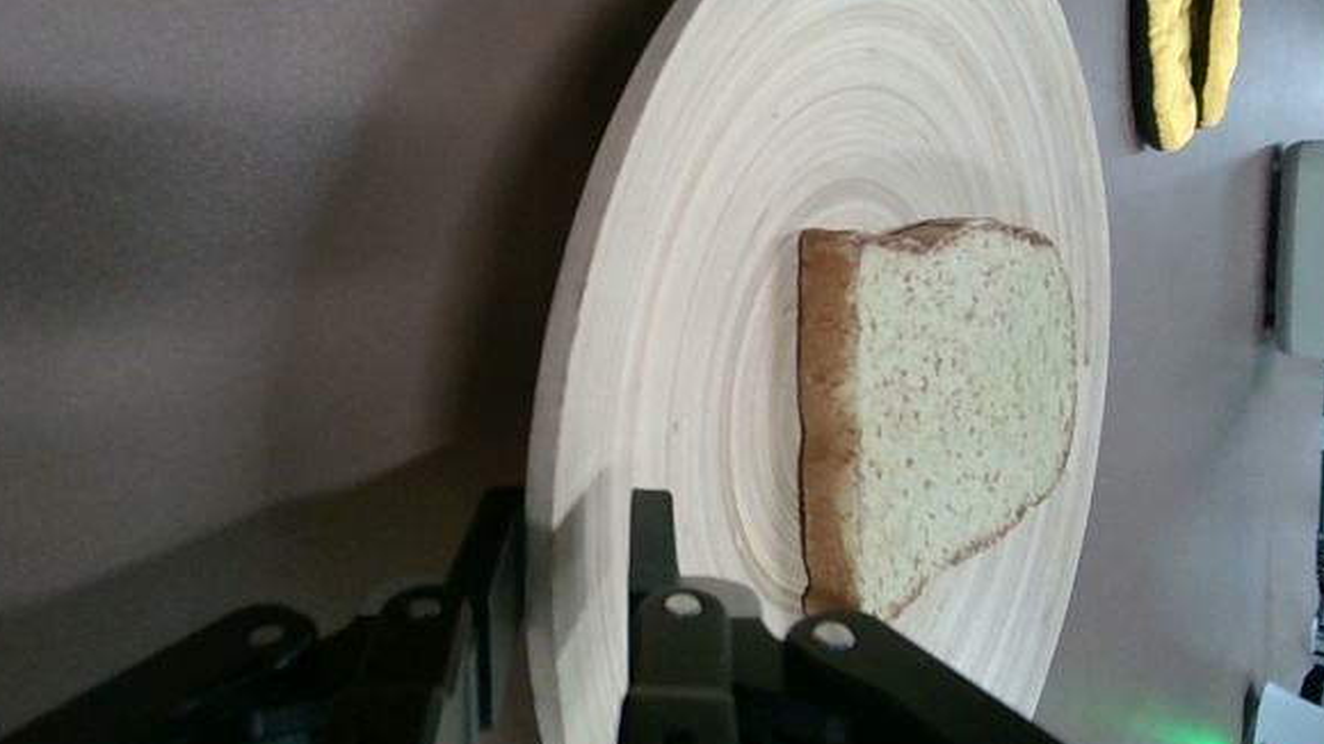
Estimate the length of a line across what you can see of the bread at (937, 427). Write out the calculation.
True size ~ 11.3 cm
Edges: (937, 220), (937, 576)
Size in pixels = 576 - 220 = 356 px
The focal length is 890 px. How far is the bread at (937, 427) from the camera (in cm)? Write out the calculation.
Distance = focal length * true size / size in pixels = 890 * 11.3 / 356 = 28.2 cm
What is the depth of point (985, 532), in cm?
29.7
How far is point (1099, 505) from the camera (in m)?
0.538
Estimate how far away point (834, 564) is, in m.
0.251
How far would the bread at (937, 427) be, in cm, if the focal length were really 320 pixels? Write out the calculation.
Distance = focal length * true size / size in pixels = 320 * 11.3 / 356 = 10.2 cm
